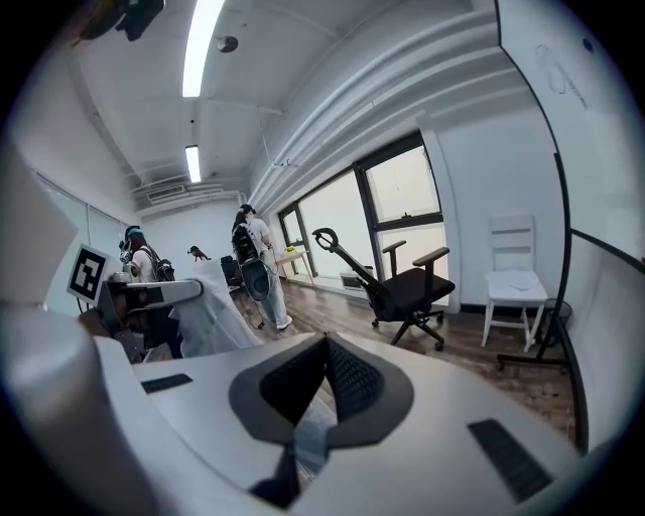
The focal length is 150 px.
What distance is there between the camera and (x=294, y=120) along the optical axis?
1709 millimetres

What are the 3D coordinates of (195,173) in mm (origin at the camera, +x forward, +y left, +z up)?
(2122, 2490, 1605)

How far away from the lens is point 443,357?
0.78 metres

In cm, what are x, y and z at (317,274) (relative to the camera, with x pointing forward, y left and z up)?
(325.8, 17.8, -35.5)

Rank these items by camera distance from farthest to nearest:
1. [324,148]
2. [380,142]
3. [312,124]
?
[324,148]
[380,142]
[312,124]

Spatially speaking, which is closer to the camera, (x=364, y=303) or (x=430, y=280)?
(x=430, y=280)

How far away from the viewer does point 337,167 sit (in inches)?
71.12

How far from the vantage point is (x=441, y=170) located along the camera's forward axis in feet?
3.00

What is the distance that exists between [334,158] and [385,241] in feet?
3.99

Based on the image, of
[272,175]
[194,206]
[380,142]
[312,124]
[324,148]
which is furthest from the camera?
[194,206]

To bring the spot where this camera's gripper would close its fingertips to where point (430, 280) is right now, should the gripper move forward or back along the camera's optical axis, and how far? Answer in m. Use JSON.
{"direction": "forward", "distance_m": 0.681}

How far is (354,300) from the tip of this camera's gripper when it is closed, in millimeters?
1993

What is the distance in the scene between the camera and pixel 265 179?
2027mm

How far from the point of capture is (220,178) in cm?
318.2

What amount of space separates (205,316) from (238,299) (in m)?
3.68

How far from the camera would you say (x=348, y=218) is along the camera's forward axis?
7.180 ft

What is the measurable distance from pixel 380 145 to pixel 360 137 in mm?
238

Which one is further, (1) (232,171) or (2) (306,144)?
(1) (232,171)

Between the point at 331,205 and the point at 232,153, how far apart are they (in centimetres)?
261.6

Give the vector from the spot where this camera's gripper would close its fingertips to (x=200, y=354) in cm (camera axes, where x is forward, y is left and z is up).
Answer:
(5.3, 17.6, -8.6)

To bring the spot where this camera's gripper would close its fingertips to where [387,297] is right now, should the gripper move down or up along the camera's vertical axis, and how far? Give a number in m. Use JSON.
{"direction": "down", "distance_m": 0.191}

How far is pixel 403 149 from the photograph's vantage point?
1273 mm

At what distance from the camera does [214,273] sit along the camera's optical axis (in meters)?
0.22

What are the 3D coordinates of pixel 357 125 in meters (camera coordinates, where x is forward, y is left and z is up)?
(1.261, -0.322, 1.379)

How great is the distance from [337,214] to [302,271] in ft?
6.22

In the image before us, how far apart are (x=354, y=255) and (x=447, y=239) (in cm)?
138.8
